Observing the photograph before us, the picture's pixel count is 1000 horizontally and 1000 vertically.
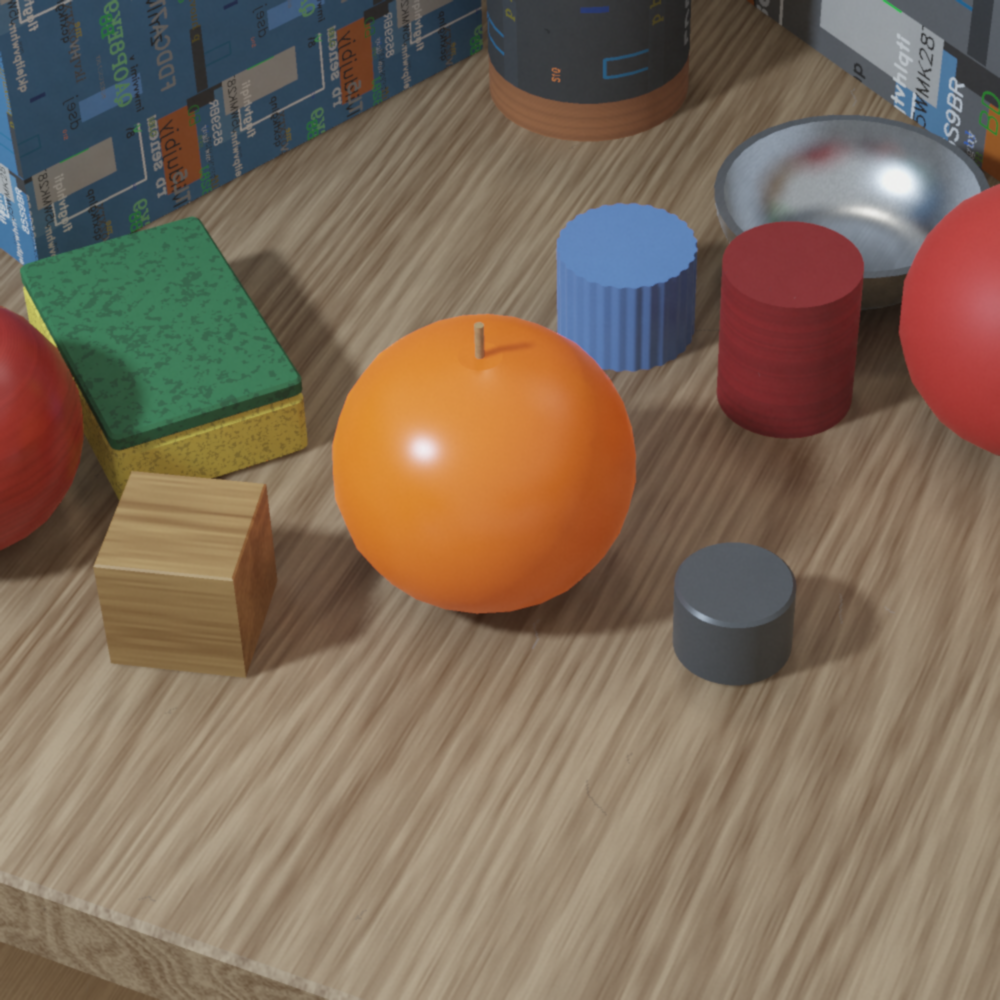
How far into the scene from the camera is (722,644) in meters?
0.662

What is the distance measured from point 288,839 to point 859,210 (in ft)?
0.987

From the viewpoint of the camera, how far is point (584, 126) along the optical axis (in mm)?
851

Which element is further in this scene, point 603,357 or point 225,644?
point 603,357

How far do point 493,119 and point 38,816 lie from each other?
1.062ft

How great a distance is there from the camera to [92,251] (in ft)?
2.532

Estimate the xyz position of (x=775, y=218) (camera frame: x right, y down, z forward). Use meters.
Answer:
(0.087, -0.089, 0.811)

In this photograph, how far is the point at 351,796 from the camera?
0.648 m

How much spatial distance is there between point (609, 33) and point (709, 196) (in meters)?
0.062

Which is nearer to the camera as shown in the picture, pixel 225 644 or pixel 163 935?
pixel 163 935

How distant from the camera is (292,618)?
695 millimetres

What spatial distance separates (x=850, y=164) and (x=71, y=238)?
24.8 cm

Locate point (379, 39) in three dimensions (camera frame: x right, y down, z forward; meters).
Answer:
(-0.040, -0.154, 0.858)

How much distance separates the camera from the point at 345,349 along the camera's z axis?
2.554 ft

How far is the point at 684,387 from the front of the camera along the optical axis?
762mm

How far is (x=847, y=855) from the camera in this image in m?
0.631

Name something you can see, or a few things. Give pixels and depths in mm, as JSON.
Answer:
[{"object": "sponge", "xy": [167, 355], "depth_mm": 735}]

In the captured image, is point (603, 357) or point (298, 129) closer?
point (603, 357)
